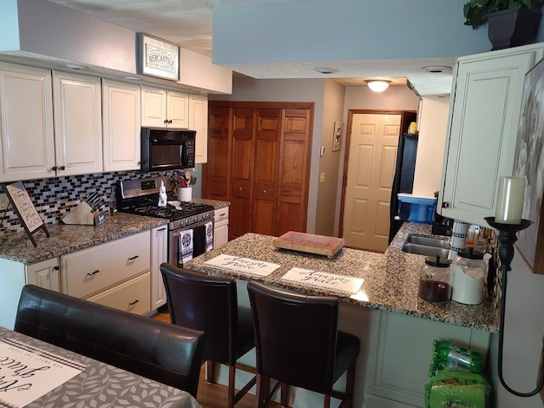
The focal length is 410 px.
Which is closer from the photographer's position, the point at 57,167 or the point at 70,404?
the point at 70,404

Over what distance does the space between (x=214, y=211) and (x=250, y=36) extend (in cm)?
215

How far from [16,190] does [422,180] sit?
321cm

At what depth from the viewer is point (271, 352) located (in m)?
1.91

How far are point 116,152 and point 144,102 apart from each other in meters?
0.52

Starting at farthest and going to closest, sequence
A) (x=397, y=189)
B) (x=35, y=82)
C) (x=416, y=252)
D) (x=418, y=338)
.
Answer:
(x=397, y=189) > (x=416, y=252) > (x=35, y=82) > (x=418, y=338)

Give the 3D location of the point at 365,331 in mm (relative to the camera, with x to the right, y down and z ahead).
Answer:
(490, 665, 2145)

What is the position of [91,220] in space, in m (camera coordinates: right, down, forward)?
(-1.42, 0.13, 3.22)

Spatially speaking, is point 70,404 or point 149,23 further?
point 149,23

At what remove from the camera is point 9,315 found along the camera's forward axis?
256 centimetres

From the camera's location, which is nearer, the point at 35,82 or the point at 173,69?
the point at 35,82

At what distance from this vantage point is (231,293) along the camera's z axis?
75.2 inches

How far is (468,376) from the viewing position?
1.72 metres

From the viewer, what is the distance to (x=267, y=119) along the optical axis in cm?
512

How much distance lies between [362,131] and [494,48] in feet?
12.9

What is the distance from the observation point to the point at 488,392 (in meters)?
1.67

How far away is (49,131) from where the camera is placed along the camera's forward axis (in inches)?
108

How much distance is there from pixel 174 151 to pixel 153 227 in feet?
2.95

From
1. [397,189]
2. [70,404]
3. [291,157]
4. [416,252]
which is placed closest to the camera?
[70,404]

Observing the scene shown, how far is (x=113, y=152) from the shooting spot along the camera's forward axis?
3.30 m

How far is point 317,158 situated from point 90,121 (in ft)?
8.77

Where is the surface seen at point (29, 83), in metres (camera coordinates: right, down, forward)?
(-1.53, -0.76, 2.59)

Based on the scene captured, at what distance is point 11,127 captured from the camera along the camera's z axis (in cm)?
251
